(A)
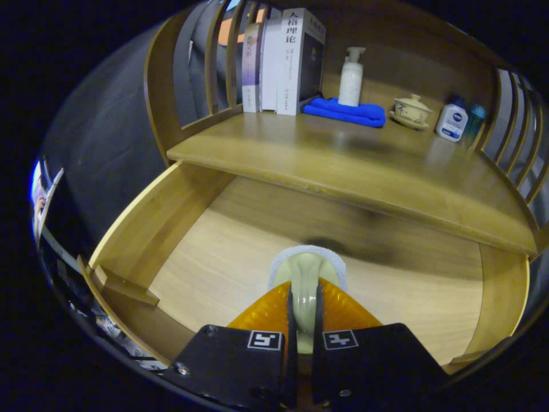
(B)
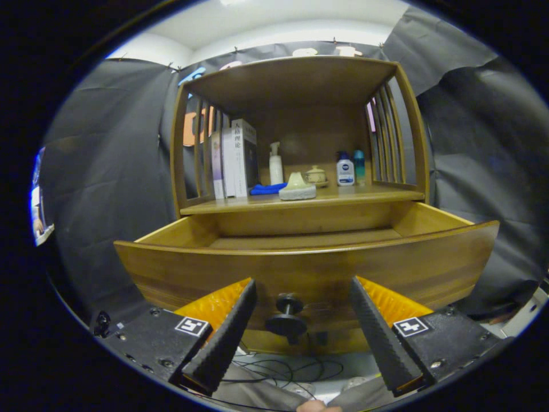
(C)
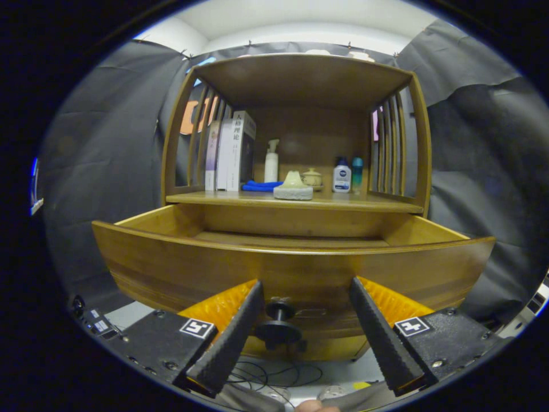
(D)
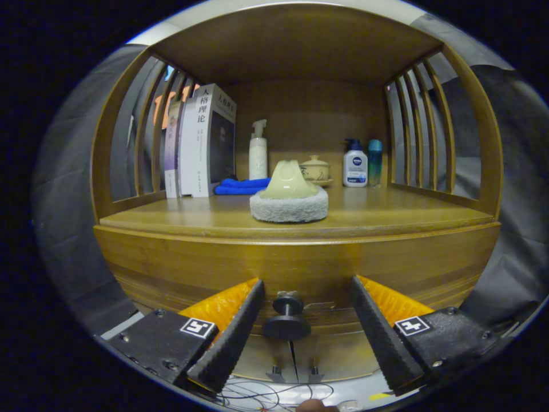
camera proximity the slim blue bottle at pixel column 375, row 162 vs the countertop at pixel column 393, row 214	countertop
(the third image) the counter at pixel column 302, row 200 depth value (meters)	0.322
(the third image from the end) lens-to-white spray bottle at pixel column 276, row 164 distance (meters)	0.625
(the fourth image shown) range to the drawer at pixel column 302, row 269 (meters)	0.128
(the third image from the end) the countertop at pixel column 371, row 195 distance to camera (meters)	0.319
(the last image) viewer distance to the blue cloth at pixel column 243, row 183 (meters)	0.339
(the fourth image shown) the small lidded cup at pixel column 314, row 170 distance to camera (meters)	0.380
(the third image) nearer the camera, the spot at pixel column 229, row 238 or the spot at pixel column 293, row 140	spot at pixel column 229, row 238
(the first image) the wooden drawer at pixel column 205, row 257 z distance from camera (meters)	0.235
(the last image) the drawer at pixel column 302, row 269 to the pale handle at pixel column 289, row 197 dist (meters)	0.064
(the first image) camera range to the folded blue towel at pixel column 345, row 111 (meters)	0.249
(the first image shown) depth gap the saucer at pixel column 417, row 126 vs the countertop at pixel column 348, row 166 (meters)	0.095
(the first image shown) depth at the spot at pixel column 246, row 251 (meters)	0.240
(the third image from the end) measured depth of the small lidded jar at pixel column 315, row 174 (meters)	0.574
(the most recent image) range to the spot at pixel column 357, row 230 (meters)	0.125
